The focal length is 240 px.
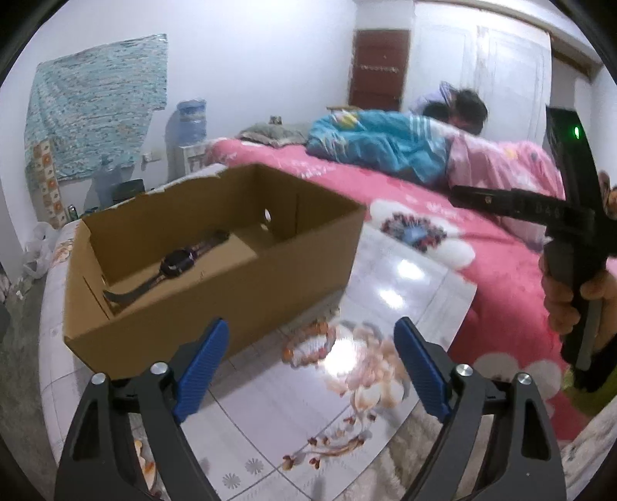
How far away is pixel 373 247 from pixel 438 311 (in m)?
0.146

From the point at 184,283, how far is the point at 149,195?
0.135 meters

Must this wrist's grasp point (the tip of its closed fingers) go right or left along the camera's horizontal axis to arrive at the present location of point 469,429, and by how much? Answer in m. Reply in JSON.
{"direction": "right", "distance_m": 0.045}

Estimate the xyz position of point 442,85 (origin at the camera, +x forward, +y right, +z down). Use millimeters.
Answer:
(966, 796, -1057)

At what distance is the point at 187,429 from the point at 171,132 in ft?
7.134

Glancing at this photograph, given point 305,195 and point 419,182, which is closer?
point 305,195

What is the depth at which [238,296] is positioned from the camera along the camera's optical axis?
0.178m

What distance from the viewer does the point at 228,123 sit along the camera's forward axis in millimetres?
1887

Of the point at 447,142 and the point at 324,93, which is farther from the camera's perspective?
the point at 324,93

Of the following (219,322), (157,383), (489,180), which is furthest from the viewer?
(489,180)

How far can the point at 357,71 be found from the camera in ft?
7.624

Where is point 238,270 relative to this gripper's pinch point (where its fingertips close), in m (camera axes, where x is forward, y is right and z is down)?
(0.032, -0.050, -0.028)

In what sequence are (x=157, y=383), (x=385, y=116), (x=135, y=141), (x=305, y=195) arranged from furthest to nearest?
(x=135, y=141) > (x=385, y=116) > (x=305, y=195) > (x=157, y=383)

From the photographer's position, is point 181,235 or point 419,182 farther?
point 419,182

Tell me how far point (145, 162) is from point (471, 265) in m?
2.226

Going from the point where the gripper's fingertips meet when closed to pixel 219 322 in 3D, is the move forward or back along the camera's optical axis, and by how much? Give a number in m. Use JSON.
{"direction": "back", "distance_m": 0.028}

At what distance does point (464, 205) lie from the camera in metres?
0.161

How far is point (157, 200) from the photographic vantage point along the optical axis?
10.92 inches

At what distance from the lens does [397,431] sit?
0.169 metres

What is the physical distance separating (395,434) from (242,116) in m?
2.475

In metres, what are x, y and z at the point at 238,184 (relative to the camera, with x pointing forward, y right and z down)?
(0.364, -0.117, -0.126)

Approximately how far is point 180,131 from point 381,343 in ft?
6.800

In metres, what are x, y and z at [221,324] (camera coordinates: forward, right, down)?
(0.102, -0.041, 0.029)

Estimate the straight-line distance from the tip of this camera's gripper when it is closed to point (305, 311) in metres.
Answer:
0.150

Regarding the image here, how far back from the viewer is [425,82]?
1.825 m

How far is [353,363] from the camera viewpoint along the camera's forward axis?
227 millimetres

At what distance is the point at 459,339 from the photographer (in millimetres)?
335
